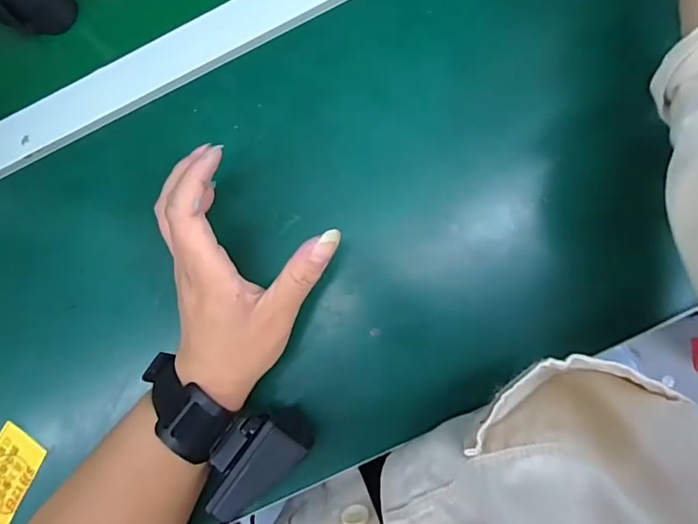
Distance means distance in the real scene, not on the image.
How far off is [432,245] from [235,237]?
141 mm

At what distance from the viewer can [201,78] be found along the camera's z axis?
0.348 meters

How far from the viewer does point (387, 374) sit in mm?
350

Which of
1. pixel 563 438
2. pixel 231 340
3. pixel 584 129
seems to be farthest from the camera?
pixel 584 129

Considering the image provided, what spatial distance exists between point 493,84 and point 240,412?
276mm

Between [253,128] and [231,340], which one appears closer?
[231,340]

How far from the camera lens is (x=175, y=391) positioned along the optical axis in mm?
284

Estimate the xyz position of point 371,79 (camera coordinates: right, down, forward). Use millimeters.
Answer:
(16, -134, 343)

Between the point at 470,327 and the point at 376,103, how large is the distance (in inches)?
6.78

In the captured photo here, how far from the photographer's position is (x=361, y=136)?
346 mm

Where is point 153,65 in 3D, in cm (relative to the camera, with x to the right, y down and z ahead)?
(-15.1, -15.2, 34.4)

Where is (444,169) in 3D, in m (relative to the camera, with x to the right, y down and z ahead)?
(0.067, -0.068, 0.353)

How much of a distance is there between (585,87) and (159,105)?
0.302 meters

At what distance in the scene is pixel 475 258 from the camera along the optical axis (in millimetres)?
358

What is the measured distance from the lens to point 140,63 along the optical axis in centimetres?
34.3

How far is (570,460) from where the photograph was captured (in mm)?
227

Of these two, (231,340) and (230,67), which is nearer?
(231,340)

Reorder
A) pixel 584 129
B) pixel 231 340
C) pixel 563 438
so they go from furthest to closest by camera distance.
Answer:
pixel 584 129
pixel 231 340
pixel 563 438

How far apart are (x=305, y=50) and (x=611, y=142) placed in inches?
8.52

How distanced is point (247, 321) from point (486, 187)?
0.195m

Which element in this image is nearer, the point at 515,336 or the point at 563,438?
the point at 563,438

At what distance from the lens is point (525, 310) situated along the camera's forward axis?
35.5 centimetres

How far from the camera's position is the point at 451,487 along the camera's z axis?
253mm
